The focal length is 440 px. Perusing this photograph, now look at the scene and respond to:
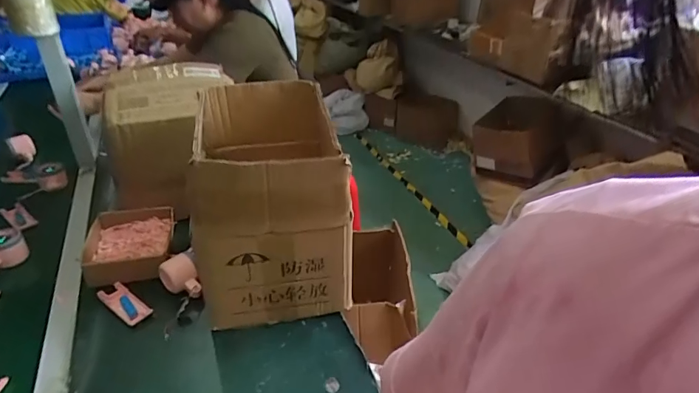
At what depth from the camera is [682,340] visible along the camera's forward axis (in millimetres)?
182

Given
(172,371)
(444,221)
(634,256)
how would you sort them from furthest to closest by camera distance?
(444,221) > (172,371) > (634,256)

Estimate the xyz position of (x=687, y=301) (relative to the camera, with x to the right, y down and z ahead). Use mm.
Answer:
(140, 43, 184)

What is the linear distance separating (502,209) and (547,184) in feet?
0.756

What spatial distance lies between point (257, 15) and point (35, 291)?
3.040 ft

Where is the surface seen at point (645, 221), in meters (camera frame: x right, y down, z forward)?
(0.133, 0.011, 0.199)

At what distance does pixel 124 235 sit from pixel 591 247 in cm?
84.6

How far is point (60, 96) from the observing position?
1.006 m

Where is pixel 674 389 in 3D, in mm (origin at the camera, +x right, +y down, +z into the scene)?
(132, 78, 179)

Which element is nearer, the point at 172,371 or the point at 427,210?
the point at 172,371

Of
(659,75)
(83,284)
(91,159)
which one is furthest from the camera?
(659,75)

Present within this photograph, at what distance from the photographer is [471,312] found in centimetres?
26.1

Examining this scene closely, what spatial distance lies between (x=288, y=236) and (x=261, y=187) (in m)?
0.096

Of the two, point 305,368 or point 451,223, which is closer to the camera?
point 305,368

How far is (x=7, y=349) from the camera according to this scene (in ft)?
2.132

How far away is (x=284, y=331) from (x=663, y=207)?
610 mm

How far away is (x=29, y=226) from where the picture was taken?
2.967 ft

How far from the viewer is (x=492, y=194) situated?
2.095 meters

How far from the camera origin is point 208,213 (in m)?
0.579

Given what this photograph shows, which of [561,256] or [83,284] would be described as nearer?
[561,256]

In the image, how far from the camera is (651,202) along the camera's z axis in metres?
0.206

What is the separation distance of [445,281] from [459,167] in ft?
3.901

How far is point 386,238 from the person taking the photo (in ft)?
4.355
